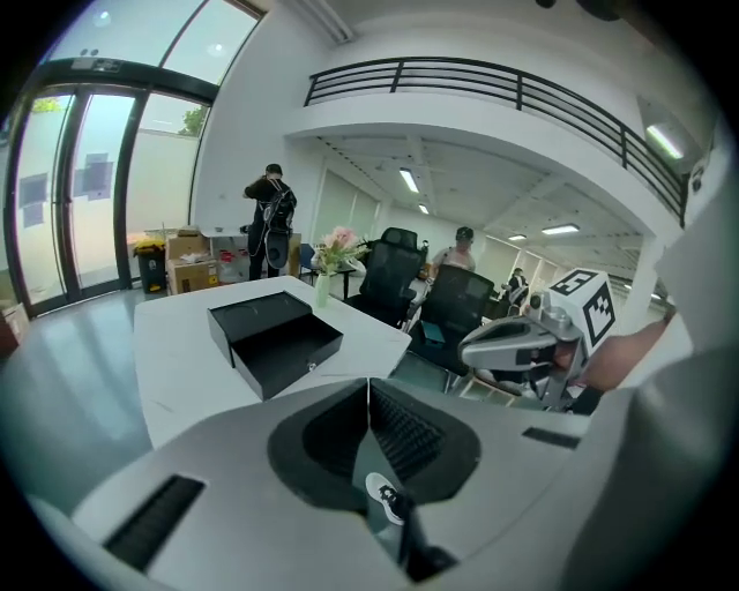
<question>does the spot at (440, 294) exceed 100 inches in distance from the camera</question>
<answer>Nope.</answer>
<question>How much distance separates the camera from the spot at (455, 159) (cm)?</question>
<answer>229.0 centimetres.</answer>
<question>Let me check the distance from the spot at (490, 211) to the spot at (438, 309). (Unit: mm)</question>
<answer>4347 millimetres.</answer>
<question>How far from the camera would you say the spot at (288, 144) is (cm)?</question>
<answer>228.6 centimetres.</answer>
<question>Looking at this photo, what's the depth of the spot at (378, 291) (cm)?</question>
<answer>163.3 centimetres.</answer>
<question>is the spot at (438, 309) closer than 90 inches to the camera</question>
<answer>Yep.</answer>
